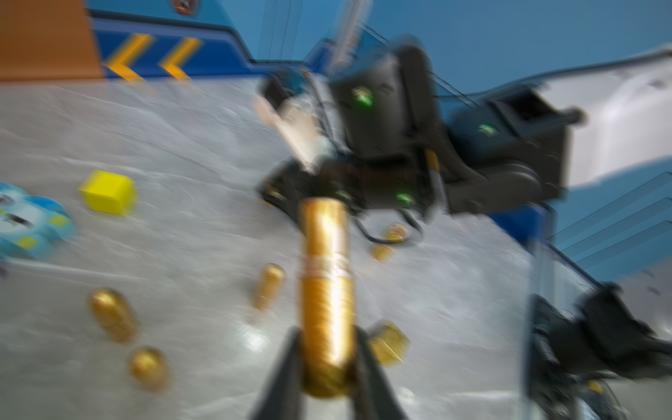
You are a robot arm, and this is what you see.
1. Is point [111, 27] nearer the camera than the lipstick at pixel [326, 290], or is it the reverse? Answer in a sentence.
Out of point [111, 27] and the lipstick at pixel [326, 290], closest to the camera is the lipstick at pixel [326, 290].
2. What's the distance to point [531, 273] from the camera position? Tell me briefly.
Point [531, 273] is at a depth of 490 mm.
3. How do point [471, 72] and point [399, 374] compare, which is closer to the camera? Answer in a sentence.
Checking point [471, 72] against point [399, 374], the one with less depth is point [399, 374].
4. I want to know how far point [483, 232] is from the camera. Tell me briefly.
Point [483, 232] appears at a camera distance of 517 mm.
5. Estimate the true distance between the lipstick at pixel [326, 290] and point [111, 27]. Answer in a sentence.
The real-world distance between the lipstick at pixel [326, 290] and point [111, 27] is approximately 530 mm.
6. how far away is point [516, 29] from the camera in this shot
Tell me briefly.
Point [516, 29] sits 487 mm from the camera.
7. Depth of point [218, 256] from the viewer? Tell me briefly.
Point [218, 256] appears at a camera distance of 271 mm.
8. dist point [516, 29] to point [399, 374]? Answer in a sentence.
A string stretched from point [516, 29] to point [399, 374] would measure 643 mm.
